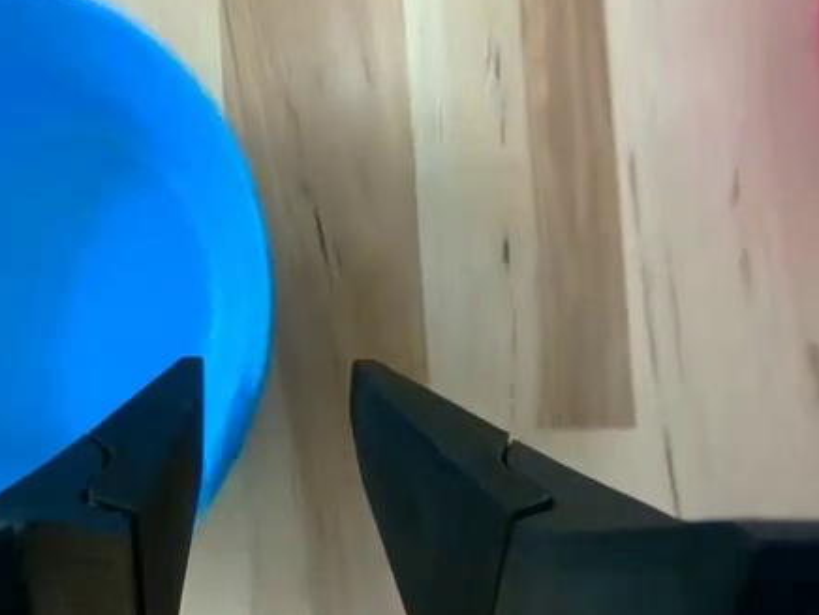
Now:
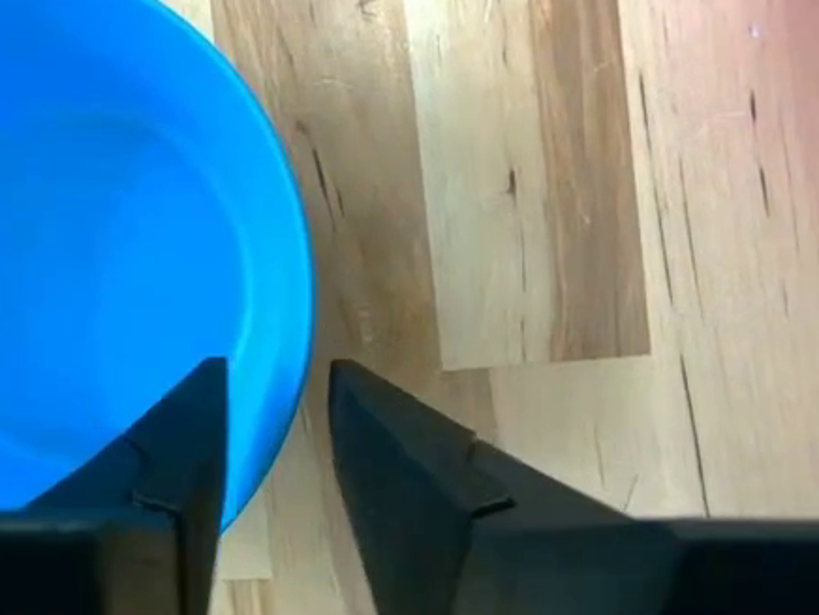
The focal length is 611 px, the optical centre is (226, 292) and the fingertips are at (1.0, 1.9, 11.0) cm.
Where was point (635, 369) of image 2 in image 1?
[619, 441]
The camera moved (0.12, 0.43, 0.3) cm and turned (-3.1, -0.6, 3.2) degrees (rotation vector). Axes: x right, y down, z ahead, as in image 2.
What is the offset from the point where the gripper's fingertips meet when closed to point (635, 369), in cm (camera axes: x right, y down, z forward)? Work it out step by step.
Match in image 1: (619, 441)
Lens distortion: small
With the camera's turn undone = (619, 441) rotated by (3.1, 0.6, -3.2) degrees = (631, 385)
Parallax in y = 385 − 369 = 16 px
Pixels from centre = 385 − 292 = 93 px
Depth = (focal length × move down − pixels from centre × move ahead) / parallax = (611 × 0.43 − 93 × 0.3) / 16 = (262.73 − 27.9) / 16 = 234.83 / 16 = 14.7 cm
Right of the camera ≈ 10.0 cm
Down from the camera ≈ 1.9 cm
From the fingertips = (right, down, depth) − fingertips = (10.0, 1.9, 14.7) − (1.0, 1.9, 11.0) = (9.0, 0.0, 3.7) cm
Between the fingers? no
